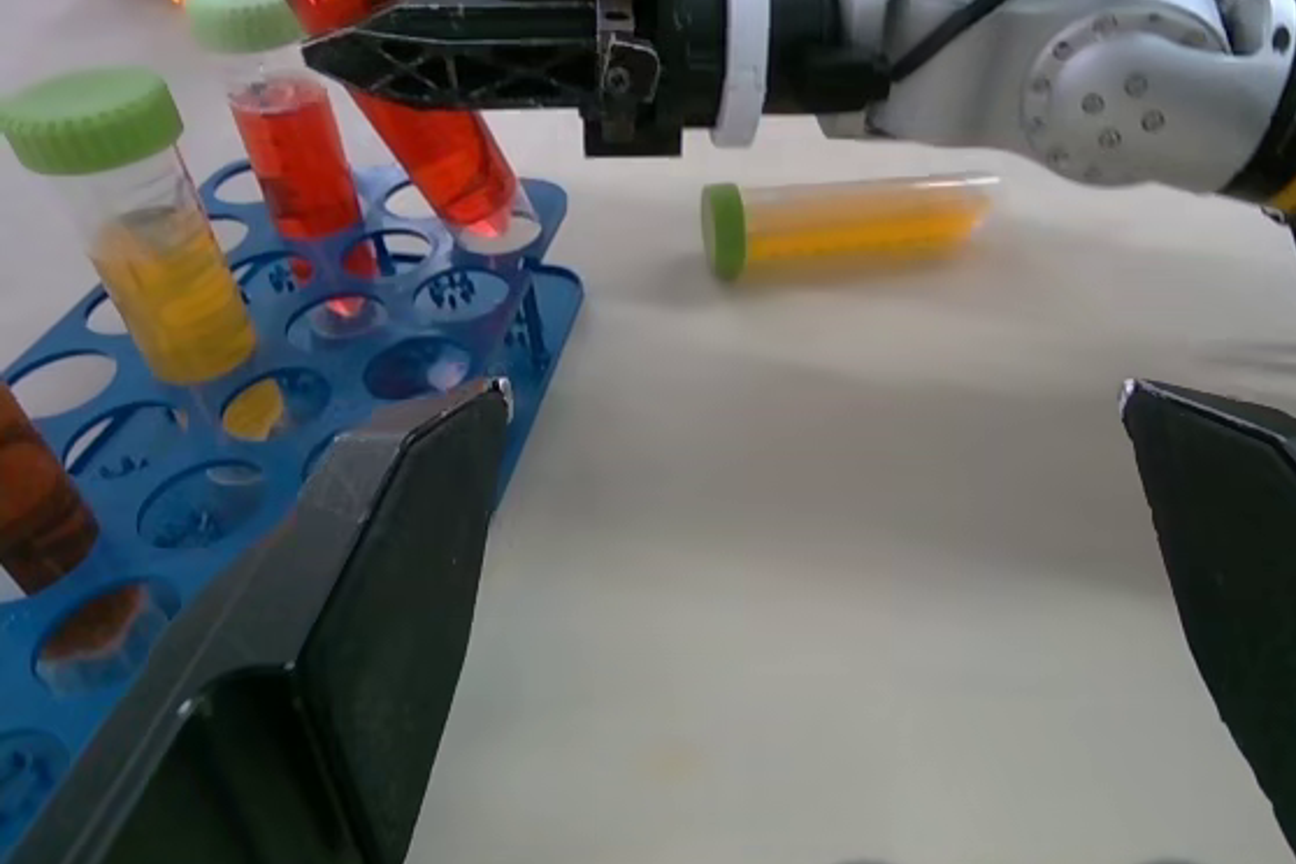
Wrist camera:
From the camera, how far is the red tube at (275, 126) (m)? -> 0.284 m
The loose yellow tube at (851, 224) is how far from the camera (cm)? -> 36.2 cm
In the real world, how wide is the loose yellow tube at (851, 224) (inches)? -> 1.4 in
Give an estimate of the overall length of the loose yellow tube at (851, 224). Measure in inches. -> 4.4 in
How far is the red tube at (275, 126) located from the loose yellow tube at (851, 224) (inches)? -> 8.1 in
